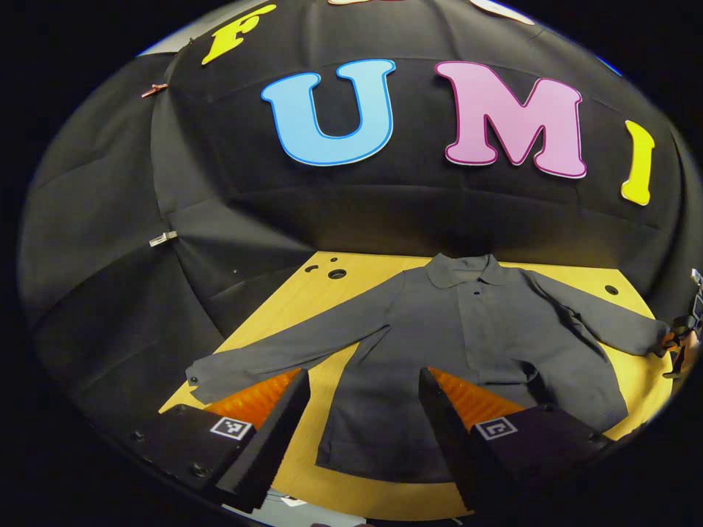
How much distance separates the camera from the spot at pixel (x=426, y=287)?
53.8 centimeters, roughly.
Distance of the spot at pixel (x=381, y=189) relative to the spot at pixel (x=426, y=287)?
It's about 29.3 centimeters.
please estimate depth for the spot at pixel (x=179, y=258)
That's 65.7 centimeters.
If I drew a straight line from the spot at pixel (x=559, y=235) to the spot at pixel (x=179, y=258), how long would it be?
Around 117.5 centimeters, point to point.
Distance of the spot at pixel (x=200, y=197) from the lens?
The camera is 65.5 centimeters from the spot at pixel (x=200, y=197).
